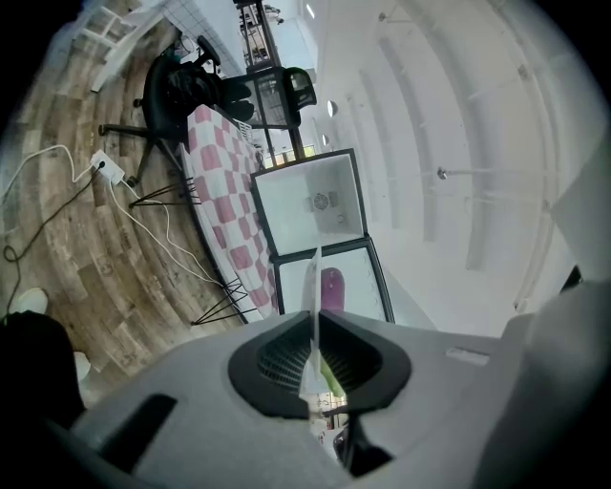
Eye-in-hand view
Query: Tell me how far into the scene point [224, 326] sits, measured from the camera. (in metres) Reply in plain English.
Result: Point [224, 326] appears at a camera distance of 1.133 m.
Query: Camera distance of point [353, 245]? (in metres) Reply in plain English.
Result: Relative to the camera, point [353, 245] sits at a depth of 0.632 m.
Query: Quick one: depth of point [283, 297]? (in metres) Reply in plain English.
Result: The distance between the lens and point [283, 297] is 0.570 m.
